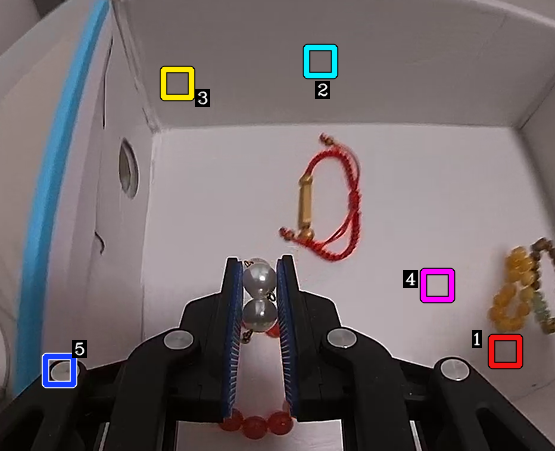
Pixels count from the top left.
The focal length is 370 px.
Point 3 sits 209 millimetres from the camera.
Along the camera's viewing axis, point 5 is 64 millimetres out.
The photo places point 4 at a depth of 221 millimetres.
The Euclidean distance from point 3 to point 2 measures 90 millimetres.
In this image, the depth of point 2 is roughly 206 millimetres.
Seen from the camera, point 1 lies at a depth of 206 millimetres.
